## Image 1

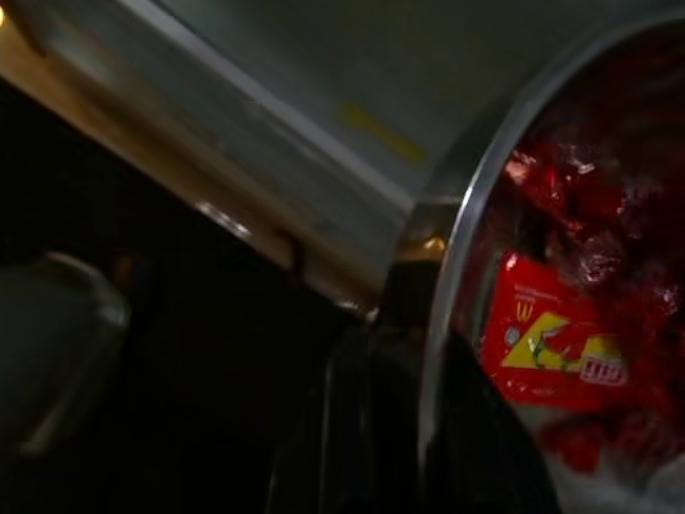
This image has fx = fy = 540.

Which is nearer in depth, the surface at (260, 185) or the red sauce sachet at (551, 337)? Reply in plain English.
The closer one is the red sauce sachet at (551, 337).

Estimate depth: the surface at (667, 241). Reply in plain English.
It's 6.6 in away.

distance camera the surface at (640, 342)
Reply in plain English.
Its depth is about 6.6 in.

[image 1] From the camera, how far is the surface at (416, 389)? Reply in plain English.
Around 3.2 in.

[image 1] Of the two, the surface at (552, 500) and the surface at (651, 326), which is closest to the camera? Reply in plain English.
I'd say the surface at (552, 500).

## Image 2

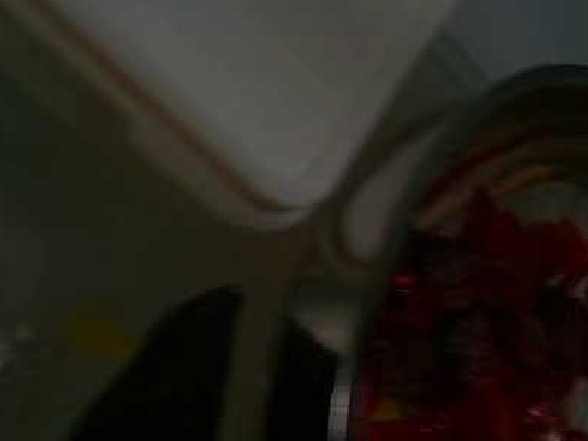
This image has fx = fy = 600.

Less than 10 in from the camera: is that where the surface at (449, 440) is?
yes

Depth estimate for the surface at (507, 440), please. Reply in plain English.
Roughly 6.4 in from the viewpoint.

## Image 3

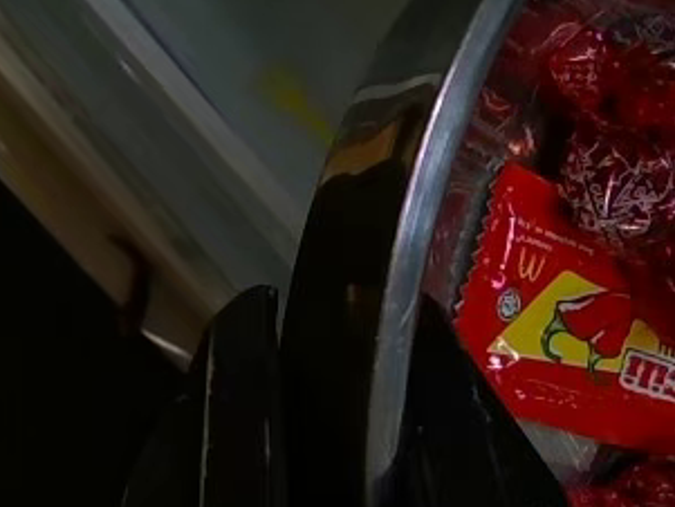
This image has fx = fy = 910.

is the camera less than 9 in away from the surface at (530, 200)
yes

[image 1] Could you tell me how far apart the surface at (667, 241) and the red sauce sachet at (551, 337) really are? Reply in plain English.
Around 2.2 in, point to point.

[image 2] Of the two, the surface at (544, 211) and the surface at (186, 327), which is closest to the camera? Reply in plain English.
The surface at (186, 327).

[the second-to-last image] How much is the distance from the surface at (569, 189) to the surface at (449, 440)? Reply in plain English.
Just about 3.4 in.

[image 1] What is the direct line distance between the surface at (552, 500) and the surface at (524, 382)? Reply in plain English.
Around 3.1 in.

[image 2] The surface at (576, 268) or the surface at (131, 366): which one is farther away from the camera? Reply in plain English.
Farther: the surface at (576, 268)

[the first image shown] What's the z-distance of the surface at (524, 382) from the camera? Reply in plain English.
I'd estimate 5.7 in.

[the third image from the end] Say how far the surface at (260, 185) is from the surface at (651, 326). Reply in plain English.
Around 17.2 in, point to point.

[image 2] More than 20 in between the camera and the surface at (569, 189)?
no

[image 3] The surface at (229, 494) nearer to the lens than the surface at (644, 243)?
yes

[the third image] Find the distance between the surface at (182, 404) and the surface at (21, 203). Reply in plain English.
Straight line: 25.6 in.

